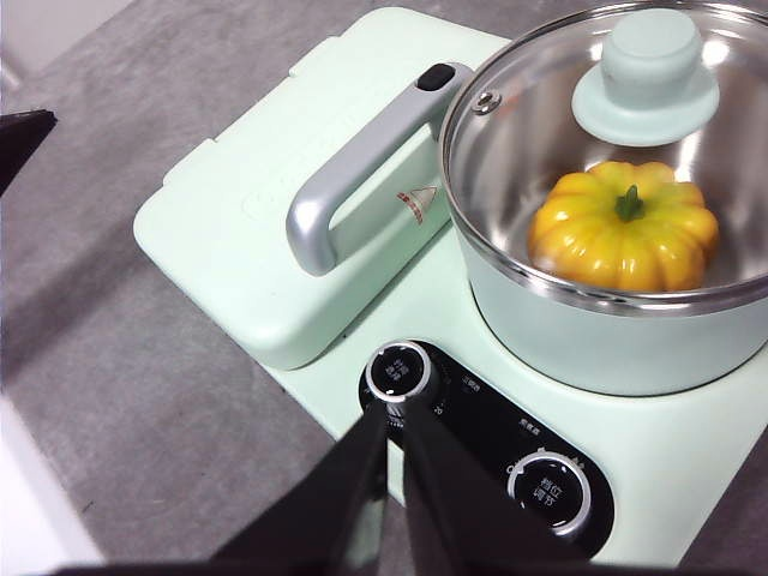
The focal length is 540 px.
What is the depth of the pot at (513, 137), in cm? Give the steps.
True span ≈ 15.3 cm
Edges: (527, 35), (527, 363)
Span in the image = 363 - 35 = 328 px
Depth = focal length * true span / span in the image = 540 * 15.3 / 328 = 25.2 cm
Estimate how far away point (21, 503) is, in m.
0.36
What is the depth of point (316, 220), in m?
0.27
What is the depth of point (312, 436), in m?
0.34
